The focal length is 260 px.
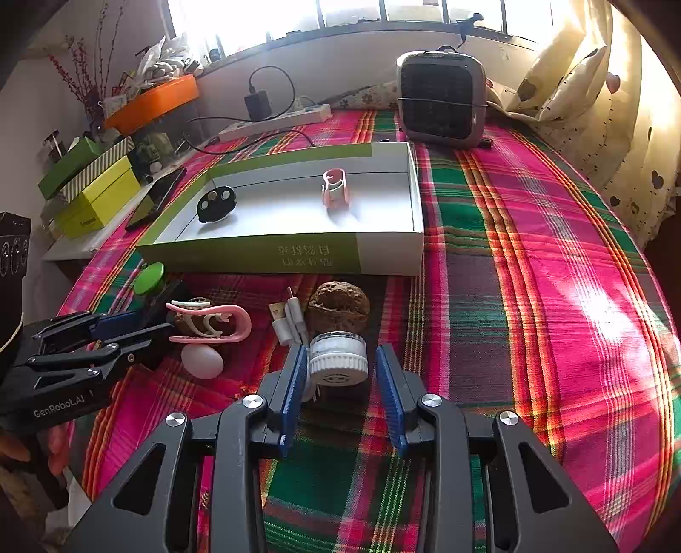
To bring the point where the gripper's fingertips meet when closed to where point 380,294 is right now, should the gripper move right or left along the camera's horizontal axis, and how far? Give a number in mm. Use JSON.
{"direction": "right", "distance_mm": 25}

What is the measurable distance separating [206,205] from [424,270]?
0.218m

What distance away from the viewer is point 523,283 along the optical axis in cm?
14.3

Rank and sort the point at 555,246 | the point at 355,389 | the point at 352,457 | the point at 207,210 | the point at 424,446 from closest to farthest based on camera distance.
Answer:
the point at 424,446
the point at 352,457
the point at 355,389
the point at 555,246
the point at 207,210

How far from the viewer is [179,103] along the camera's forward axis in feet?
1.438

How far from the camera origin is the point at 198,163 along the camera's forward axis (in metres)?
0.421

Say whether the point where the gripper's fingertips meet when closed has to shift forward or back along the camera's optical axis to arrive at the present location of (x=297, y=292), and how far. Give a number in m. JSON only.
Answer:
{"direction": "forward", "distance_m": 0.040}

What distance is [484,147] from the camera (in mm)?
285

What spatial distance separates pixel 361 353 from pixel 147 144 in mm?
724

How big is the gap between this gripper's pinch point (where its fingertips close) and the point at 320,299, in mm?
31

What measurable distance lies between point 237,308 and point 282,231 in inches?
3.67

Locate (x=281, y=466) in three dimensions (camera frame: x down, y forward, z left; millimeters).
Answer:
(86, 101, 27)

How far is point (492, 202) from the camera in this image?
0.661 ft

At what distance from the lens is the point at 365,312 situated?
0.430 feet

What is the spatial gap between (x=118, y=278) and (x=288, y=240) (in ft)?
0.804

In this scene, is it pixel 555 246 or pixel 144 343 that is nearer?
pixel 144 343

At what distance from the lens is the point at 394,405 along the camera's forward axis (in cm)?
7.8

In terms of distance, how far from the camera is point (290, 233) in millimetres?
149

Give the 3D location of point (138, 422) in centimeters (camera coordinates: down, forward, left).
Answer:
(9.1, 11.8, 13.3)

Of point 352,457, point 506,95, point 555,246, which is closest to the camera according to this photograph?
point 352,457

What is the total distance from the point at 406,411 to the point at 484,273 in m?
0.121

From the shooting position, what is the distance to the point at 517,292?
0.458ft

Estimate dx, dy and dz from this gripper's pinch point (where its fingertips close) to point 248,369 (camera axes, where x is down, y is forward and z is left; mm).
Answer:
(11, 9, 52)

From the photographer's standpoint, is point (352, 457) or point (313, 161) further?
point (313, 161)

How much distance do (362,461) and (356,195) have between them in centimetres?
20.9

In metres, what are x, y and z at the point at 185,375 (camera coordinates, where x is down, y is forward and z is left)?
(0.057, 0.139, 0.097)

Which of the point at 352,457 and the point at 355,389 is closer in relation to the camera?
the point at 352,457
